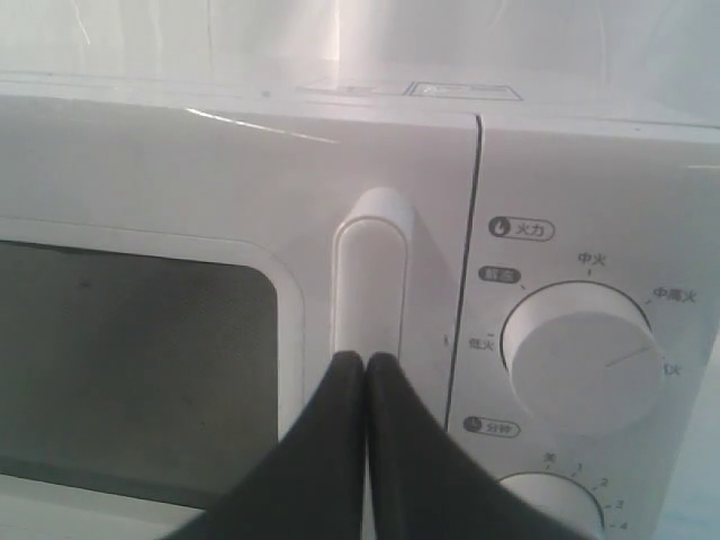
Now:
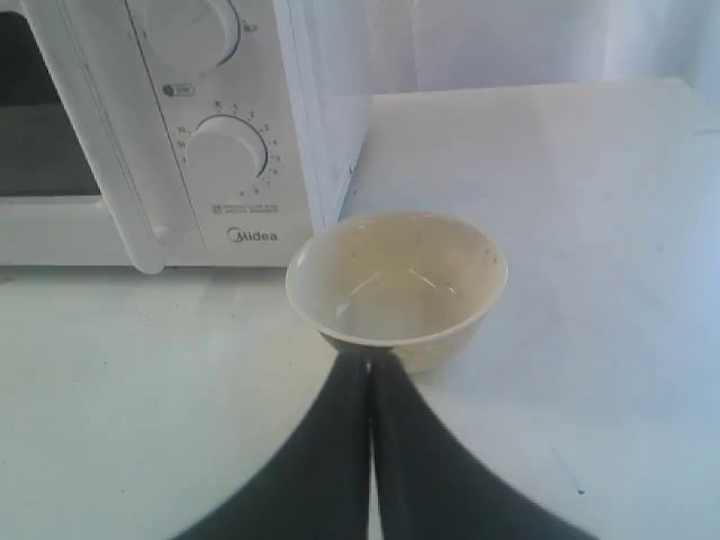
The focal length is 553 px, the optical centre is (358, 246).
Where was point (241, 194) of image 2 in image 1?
out of view
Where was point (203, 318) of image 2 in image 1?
out of view
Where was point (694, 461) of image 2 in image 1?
out of view
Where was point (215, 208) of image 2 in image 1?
out of view
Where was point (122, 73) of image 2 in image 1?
hidden
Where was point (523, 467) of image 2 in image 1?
out of view
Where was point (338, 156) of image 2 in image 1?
hidden
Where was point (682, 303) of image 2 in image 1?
out of view
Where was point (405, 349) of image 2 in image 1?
out of view
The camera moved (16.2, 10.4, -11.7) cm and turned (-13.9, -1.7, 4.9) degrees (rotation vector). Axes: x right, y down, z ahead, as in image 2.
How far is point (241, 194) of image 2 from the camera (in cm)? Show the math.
In image 1: out of view, so can't triangulate
Depth by eye ~ 36.6 cm
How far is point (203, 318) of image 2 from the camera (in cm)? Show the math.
In image 1: out of view, so can't triangulate
Depth by eye ~ 38.7 cm
